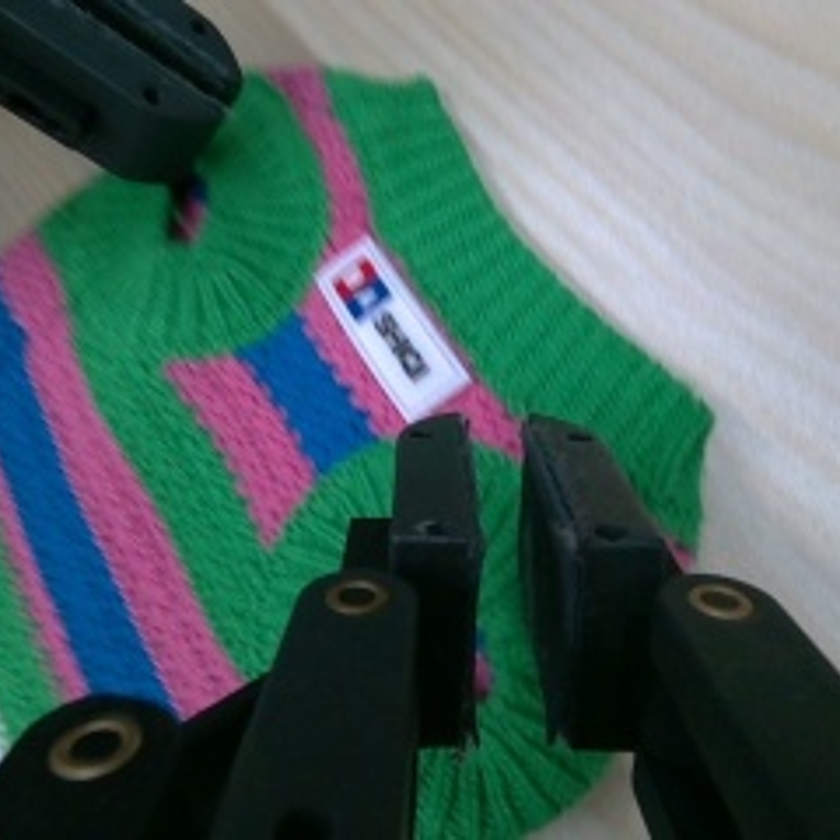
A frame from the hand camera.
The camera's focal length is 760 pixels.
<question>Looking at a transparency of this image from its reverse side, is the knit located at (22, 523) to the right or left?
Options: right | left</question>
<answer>right</answer>
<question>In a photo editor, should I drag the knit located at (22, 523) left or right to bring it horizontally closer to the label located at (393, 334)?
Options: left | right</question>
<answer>right</answer>
